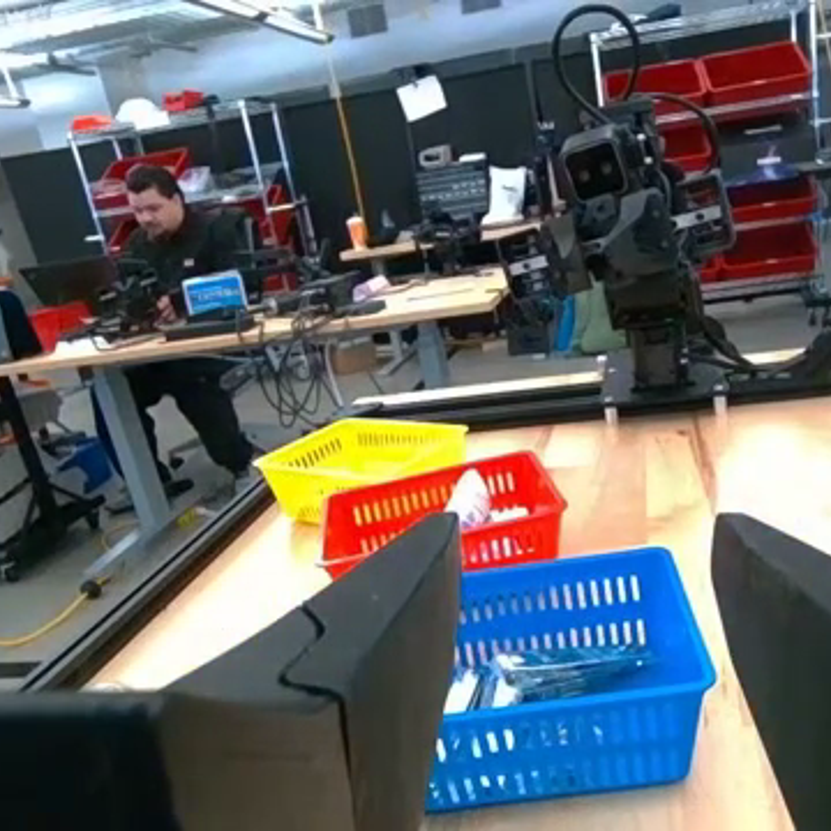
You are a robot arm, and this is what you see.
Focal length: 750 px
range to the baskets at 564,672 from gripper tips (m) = 0.28
